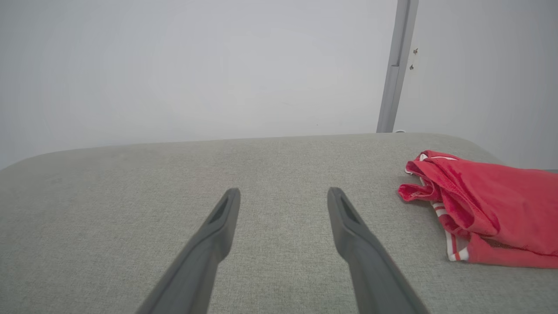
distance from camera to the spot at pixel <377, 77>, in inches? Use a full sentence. The spot at pixel <377, 77> has a depth from the camera of 21.6 in.
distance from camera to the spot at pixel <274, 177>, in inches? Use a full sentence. The spot at pixel <274, 177> has a depth from the camera of 12.4 in.
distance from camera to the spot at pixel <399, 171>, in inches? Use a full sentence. The spot at pixel <399, 171> has a depth from the camera of 12.1 in.
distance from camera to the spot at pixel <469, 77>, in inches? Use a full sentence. The spot at pixel <469, 77> has a depth from the camera of 21.6 in.
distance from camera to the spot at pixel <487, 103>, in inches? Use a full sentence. The spot at pixel <487, 103> has a depth from the camera of 22.9 in.
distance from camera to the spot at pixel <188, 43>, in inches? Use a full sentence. The spot at pixel <188, 43> has a depth from the camera of 19.8 in.
